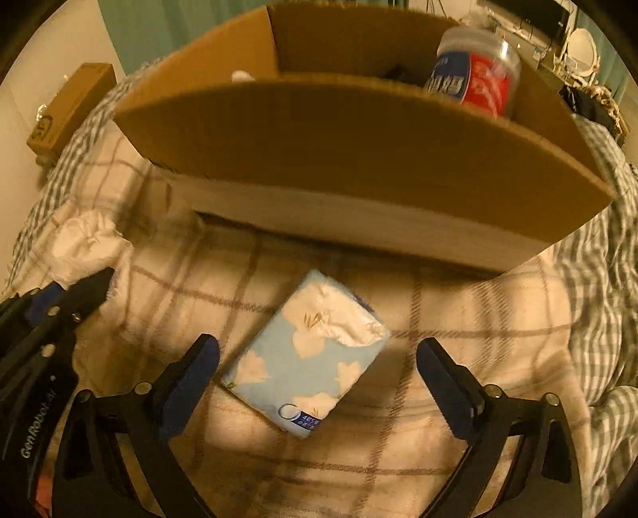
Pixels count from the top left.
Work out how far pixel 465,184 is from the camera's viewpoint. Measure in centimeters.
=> 6.6
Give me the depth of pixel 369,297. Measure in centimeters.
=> 13.6
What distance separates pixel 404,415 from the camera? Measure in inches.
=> 4.3
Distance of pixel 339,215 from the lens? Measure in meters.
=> 0.103
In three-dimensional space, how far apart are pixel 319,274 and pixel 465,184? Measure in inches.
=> 2.9
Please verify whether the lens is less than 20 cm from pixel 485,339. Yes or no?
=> Yes.
